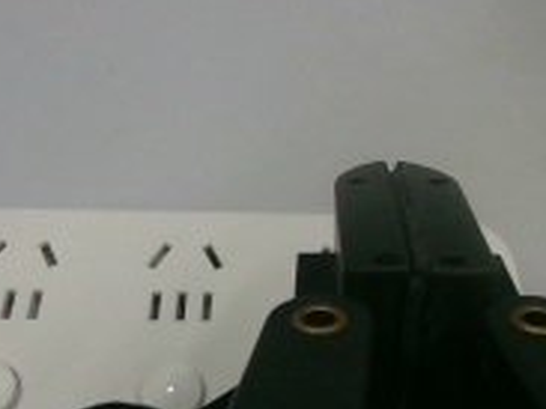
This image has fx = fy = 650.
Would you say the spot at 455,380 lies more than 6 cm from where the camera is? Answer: Yep.
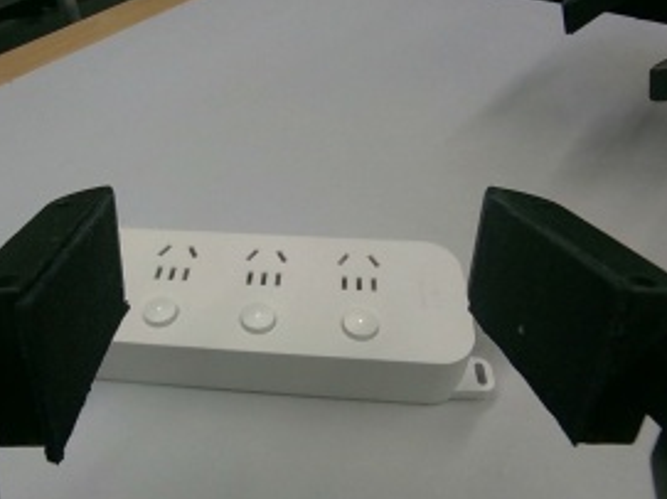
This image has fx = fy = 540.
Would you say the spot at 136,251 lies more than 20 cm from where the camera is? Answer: Yep.
